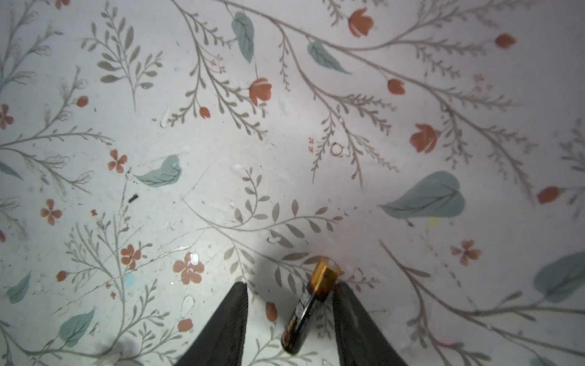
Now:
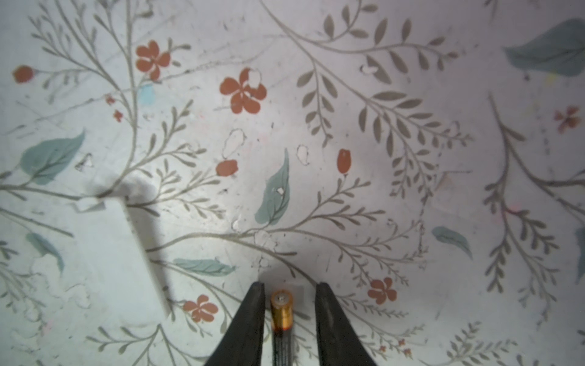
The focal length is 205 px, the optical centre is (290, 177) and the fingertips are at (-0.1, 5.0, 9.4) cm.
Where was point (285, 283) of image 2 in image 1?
out of view
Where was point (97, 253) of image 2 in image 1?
out of view
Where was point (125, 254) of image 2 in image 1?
out of view
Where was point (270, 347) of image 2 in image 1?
out of view
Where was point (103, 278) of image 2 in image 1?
out of view
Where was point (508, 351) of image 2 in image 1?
out of view
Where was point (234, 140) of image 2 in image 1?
[187, 303]
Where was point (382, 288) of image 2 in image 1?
out of view
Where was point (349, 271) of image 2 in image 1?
out of view
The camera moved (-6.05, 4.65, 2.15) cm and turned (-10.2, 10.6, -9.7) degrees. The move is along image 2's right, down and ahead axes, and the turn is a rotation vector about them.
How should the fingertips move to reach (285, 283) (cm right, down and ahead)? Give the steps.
Match in image 1: out of view, so can't triangulate
Estimated depth ≈ 9.7 cm
Right of the camera ≈ -0.2 cm
Down from the camera ≈ 4.7 cm
Offset = (right, down, depth) - fingertips = (-0.2, 4.7, 9.7) - (-0.1, 5.0, 9.4) = (-0.1, -0.3, 0.3) cm
Is that point where the fingertips would close? yes
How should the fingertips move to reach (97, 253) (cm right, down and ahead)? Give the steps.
Match in image 1: out of view, so can't triangulate
Estimated depth ≈ 8.3 cm
Right of the camera ≈ -7.9 cm
Down from the camera ≈ 2.9 cm
Offset = (right, down, depth) - fingertips = (-7.9, 2.9, 8.3) - (-0.1, 5.0, 9.4) = (-7.8, -2.1, -1.1) cm
Is that point where the fingertips would close? no
